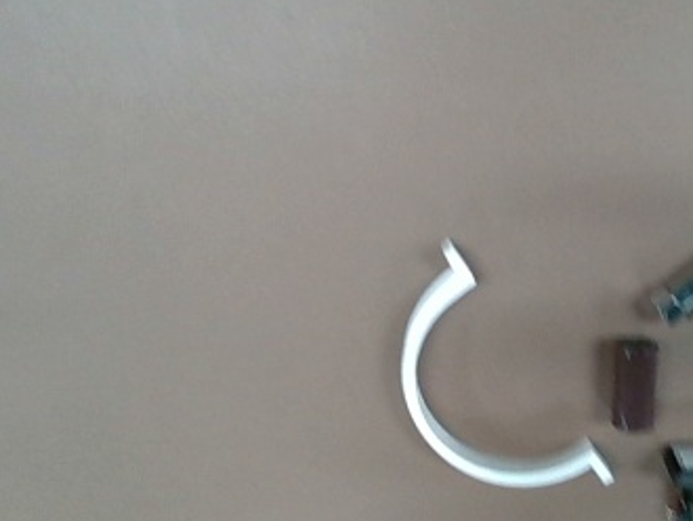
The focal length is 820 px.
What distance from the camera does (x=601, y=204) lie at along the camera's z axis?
525mm

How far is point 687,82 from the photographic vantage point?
50.2cm

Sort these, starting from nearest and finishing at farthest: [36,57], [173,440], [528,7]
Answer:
[528,7], [36,57], [173,440]

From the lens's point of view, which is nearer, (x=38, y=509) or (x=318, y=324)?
(x=318, y=324)

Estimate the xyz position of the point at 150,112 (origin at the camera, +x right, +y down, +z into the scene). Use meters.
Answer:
(-0.123, -0.094, 0.544)

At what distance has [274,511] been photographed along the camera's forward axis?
1.959ft

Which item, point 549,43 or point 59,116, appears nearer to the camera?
point 549,43

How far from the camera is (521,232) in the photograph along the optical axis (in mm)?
535

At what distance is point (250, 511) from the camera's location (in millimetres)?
599

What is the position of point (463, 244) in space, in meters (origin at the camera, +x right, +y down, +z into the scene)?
(0.079, -0.011, 0.541)

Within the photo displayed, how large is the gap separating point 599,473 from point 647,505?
0.054m

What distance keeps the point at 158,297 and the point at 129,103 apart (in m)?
0.127

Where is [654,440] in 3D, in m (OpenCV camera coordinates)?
(0.220, 0.129, 0.557)

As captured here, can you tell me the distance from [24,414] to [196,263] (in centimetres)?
16.5

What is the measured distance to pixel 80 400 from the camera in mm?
593

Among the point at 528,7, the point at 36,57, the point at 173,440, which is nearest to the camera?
the point at 528,7

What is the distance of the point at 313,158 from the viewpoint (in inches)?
21.22

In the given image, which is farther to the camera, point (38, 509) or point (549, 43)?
point (38, 509)

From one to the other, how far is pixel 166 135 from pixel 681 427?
405 millimetres

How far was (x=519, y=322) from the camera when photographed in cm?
54.8

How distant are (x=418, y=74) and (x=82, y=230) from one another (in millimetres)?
243

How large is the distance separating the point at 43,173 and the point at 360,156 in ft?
0.672

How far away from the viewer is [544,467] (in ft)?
1.829
